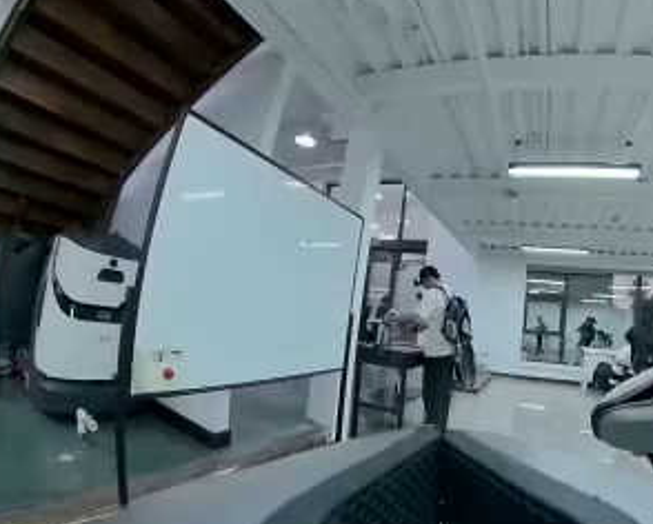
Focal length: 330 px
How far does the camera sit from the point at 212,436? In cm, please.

It's about 181.7 centimetres away.

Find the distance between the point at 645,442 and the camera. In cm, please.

12.1 centimetres or so.

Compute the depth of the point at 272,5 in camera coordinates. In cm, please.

Estimated at 163.7 centimetres.

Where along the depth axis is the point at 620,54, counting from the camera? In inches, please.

I'd estimate 53.2 inches.

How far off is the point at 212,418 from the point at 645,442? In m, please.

approx 2.082 metres

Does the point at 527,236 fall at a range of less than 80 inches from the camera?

No

